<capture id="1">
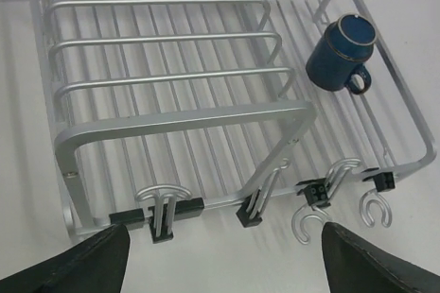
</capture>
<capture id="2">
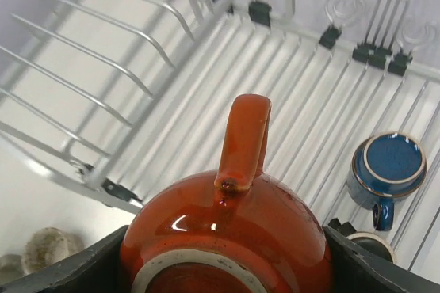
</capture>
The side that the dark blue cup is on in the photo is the right.
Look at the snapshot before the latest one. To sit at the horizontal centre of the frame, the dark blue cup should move left.
